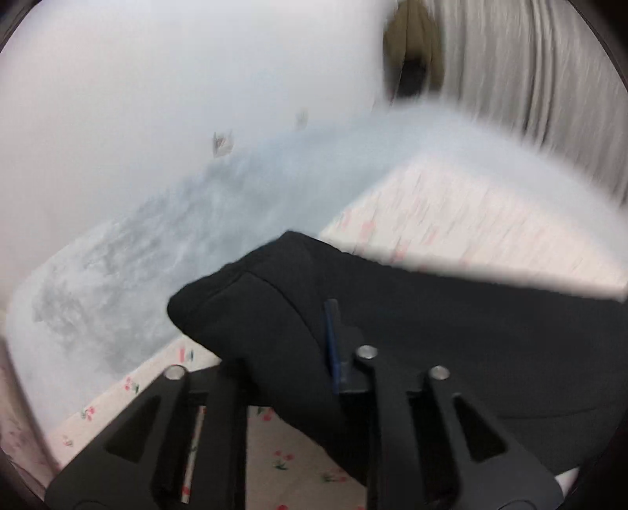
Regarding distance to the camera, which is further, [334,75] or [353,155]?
[334,75]

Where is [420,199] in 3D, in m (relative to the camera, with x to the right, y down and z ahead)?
(0.149, -0.064, 0.282)

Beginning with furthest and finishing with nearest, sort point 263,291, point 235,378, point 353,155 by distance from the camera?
point 353,155 → point 263,291 → point 235,378

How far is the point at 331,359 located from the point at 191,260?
17.6cm

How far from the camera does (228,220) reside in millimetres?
253

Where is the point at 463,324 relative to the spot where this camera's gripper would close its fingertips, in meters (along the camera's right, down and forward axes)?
(0.112, 0.018, 0.006)

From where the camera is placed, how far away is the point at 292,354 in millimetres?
77

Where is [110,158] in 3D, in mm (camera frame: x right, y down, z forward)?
(-630, -294, 557)

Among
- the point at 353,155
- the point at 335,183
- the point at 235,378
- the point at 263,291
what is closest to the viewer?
the point at 235,378

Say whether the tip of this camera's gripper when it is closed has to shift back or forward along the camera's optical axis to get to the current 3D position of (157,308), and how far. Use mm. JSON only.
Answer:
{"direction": "forward", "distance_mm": 37}

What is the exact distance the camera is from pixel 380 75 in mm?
1410

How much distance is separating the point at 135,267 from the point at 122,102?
2.342 feet

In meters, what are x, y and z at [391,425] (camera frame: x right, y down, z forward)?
(0.021, 0.042, 0.044)

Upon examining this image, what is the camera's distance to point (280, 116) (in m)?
1.009

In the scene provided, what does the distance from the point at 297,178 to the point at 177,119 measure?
2.215ft

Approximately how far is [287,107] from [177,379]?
1.192 m

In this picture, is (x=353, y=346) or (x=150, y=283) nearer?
(x=353, y=346)

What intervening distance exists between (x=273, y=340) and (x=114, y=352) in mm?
160

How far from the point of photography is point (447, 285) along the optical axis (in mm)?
166

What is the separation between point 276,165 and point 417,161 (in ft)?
0.808

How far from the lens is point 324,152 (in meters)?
0.394

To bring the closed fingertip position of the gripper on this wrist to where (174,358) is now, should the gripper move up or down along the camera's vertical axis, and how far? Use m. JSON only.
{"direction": "down", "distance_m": 0.041}

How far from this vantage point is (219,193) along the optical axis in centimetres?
29.7

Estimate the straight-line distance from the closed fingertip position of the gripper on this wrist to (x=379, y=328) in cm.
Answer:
5.0

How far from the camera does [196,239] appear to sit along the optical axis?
0.232 metres

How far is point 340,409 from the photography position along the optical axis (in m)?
0.065

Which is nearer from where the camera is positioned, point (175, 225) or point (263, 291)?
point (263, 291)
